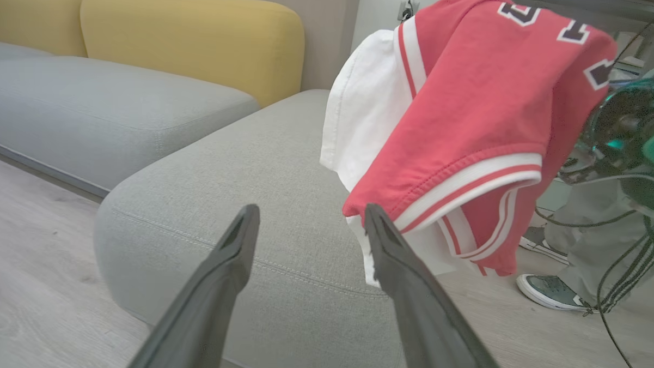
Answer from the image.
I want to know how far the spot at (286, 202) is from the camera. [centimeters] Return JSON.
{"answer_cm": 43.4}
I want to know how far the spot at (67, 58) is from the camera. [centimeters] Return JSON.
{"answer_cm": 111.0}
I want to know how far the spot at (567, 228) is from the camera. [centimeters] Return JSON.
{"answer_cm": 89.7}
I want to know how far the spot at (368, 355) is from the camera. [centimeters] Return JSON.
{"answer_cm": 36.7}
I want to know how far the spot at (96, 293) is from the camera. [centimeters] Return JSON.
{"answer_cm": 61.2}
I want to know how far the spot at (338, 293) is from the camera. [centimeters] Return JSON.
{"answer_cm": 35.3}
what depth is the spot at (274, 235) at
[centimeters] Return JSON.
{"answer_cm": 38.5}
